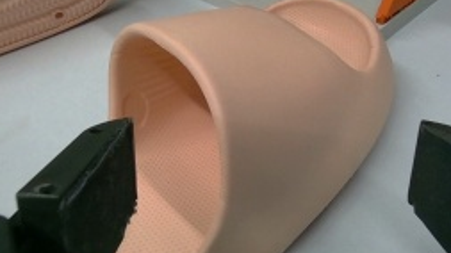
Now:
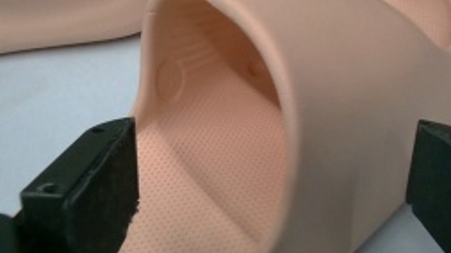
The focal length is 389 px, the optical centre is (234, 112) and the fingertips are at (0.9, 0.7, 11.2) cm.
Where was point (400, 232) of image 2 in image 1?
[336, 225]
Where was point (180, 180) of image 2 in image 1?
[147, 194]
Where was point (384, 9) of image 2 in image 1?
[304, 41]
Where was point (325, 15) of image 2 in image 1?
[252, 49]
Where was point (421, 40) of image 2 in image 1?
[337, 64]
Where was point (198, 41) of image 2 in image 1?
[159, 76]
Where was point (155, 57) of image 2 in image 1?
[121, 91]
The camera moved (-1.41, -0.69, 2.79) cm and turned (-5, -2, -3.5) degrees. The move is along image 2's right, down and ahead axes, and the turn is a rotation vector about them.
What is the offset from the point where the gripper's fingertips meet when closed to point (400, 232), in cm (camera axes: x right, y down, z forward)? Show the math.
Match in image 1: (336, 225)
Lens distortion: small
Without the rotation = (336, 225) rotated by (5, 2, 3.5) degrees = (342, 196)
Parallax in x = 342 - 400 = -58 px
Pixels from centre = 342 - 234 = 108 px
Depth = (focal length * move right - pixels from centre * move ahead) / parallax = (389 * (-1.41) - 108 * 2.79) / (-58) = (-548.49 - 301.32) / (-58) = -849.81 / (-58) = 14.7 cm
Right of the camera = (x - centre x) * depth / focal length = (400 - 234) * 14.7 / 389 = 6.3 cm
Down from the camera = (y - centre y) * depth / focal length = (232 - 112) * 14.7 / 389 = 4.5 cm
From the fingertips = (right, down, depth) - fingertips = (6.3, 4.5, 14.7) - (0.9, 0.7, 11.2) = (5.4, 3.8, 3.5) cm
Would the fingertips close on that exact spot? no
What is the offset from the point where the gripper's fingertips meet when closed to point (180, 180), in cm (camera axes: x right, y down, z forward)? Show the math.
Match in image 1: (147, 194)
Lens distortion: small
Without the rotation = (147, 194) rotated by (5, 2, 3.5) degrees = (159, 154)
Parallax in y = 154 - 180 = -26 px
Pixels from centre = 154 - 112 = 42 px
Depth = (focal length * move down - pixels from centre * move ahead) / parallax = (389 * (-0.69) - 42 * 2.79) / (-26) = (-268.41 - 117.18) / (-26) = -385.59 / (-26) = 14.8 cm
Right of the camera = (x - centre x) * depth / focal length = (180 - 234) * 14.8 / 389 = -2.1 cm
Down from the camera = (y - centre y) * depth / focal length = (180 - 112) * 14.8 / 389 = 2.6 cm
From the fingertips = (right, down, depth) - fingertips = (-2.1, 2.6, 14.8) - (0.9, 0.7, 11.2) = (-3.0, 1.9, 3.6) cm
Would the fingertips close on that exact spot? no
